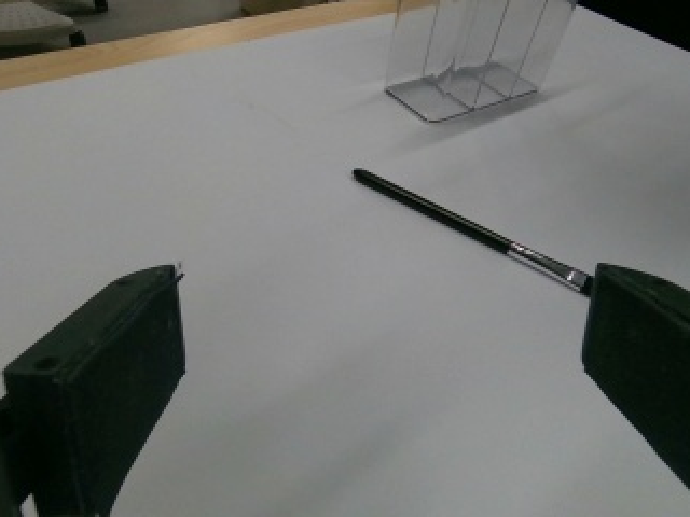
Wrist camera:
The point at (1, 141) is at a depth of 27.8 cm.
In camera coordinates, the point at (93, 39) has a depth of 163.7 cm.
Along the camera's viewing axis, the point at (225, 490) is 16.0 cm out.
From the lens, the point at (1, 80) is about 35.8 cm away.
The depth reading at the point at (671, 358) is 7.5 cm.
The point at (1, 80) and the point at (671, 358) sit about 45.8 cm from each other.
